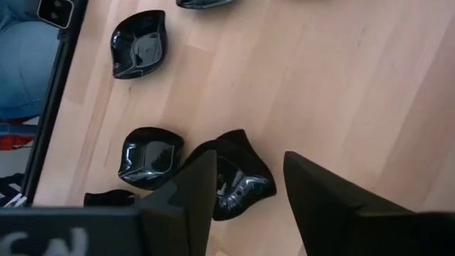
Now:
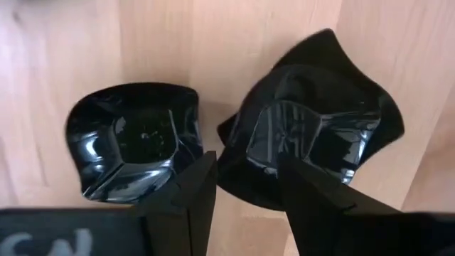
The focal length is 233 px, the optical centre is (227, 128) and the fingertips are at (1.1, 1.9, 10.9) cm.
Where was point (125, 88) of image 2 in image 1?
[156, 130]
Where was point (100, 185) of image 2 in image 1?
[126, 172]
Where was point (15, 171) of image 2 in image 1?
[96, 150]
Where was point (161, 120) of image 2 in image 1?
[167, 150]
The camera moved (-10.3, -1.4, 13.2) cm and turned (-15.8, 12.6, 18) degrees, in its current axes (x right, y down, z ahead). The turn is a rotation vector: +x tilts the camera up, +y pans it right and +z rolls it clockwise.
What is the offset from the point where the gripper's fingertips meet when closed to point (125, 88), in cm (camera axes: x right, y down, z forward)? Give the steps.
In image 1: (156, 130)
Lens distortion: small
Corrected for the turn = (156, 130) rotated by (15.8, -12.6, -18) degrees = (87, 96)
Shift in x = 87 − 125 = -38 px
Pixels from centre = 87 − 227 = -140 px
Depth = (focal length × move right − pixels from centre × move ahead) ÷ shift = (233 × (-10.3) − (-140) × 13.2) ÷ (-38) = (-2399.9 − (-1848)) ÷ (-38) = -551.9 ÷ (-38) = 14.5 cm
Right of the camera = (x − centre x) × depth ÷ focal length = (125 − 227) × 14.5 ÷ 233 = -6.3 cm
Down from the camera = (y − centre y) × depth ÷ focal length = (88 − 128) × 14.5 ÷ 233 = -2.5 cm
Offset = (right, down, depth) − fingertips = (-6.3, -2.5, 14.5) − (1.1, 1.9, 10.9) = (-7.4, -4.4, 3.6) cm
Between the fingers? no
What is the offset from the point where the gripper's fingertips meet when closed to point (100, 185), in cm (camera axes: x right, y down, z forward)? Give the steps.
In image 1: (126, 172)
Lens distortion: small
Corrected for the turn = (126, 172) rotated by (15.8, -12.6, -18) degrees = (74, 149)
Shift in y = 149 − 185 = -36 px
Pixels from centre = 149 − 128 = 21 px
Depth = (focal length × move down − pixels from centre × move ahead) ÷ shift = (233 × (-1.4) − 21 × 13.2) ÷ (-36) = (-326.2 − 277.2) ÷ (-36) = -603.4 ÷ (-36) = 16.8 cm
Right of the camera = (x − centre x) × depth ÷ focal length = (100 − 227) × 16.8 ÷ 233 = -9.2 cm
Down from the camera = (y − centre y) × depth ÷ focal length = (185 − 128) × 16.8 ÷ 233 = 4.1 cm
Offset = (right, down, depth) − fingertips = (-9.2, 4.1, 16.8) − (1.1, 1.9, 10.9) = (-10.3, 2.2, 5.9) cm
Between the fingers? no
